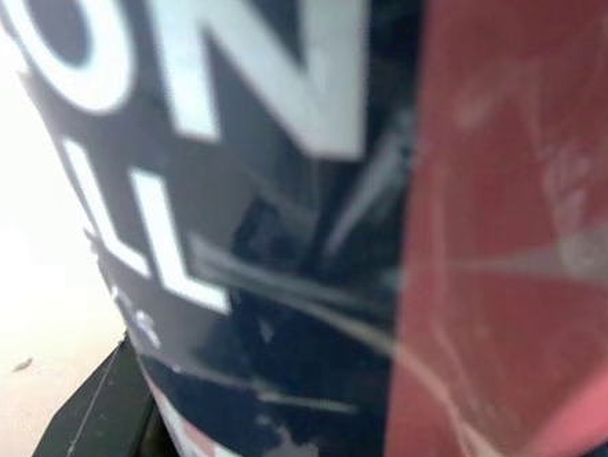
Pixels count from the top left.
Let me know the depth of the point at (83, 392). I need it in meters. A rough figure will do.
Approximately 0.07 meters

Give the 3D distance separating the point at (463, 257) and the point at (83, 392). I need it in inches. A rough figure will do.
Approximately 2 inches

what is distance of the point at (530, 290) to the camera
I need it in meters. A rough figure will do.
Approximately 0.05 meters

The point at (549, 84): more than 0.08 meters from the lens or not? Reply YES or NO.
NO

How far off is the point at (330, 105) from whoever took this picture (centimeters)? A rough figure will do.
Approximately 4 centimeters

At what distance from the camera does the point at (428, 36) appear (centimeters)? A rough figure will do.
Approximately 3 centimeters

